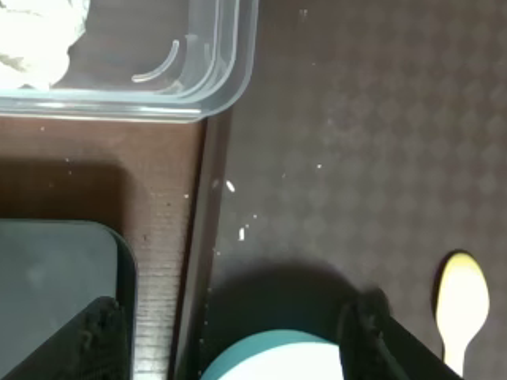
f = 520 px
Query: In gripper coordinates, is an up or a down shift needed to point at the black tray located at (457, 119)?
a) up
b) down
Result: b) down
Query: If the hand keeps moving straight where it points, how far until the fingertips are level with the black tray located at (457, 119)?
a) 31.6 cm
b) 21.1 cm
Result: b) 21.1 cm
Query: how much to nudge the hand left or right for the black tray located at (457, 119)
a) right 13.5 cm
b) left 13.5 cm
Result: a) right 13.5 cm
